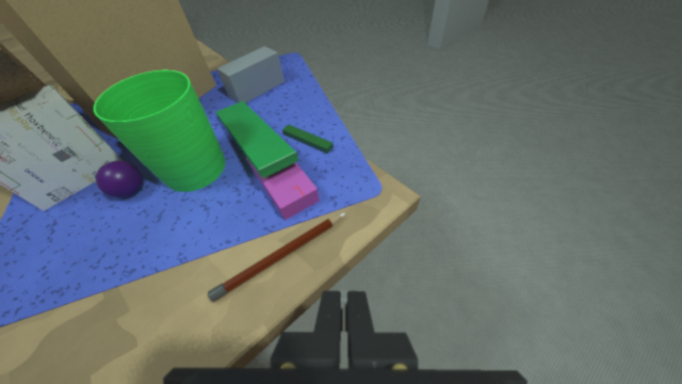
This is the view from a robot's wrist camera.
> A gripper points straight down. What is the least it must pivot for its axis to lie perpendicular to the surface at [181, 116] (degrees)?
89
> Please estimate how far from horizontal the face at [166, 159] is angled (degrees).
87
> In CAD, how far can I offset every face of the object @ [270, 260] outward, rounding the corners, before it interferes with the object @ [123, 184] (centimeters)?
15.3
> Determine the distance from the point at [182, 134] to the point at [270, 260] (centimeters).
14.2
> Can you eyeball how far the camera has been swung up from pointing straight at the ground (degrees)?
38
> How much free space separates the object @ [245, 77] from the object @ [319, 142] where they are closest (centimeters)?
9.7
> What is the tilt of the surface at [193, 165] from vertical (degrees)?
4
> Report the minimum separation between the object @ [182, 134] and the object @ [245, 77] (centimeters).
8.7
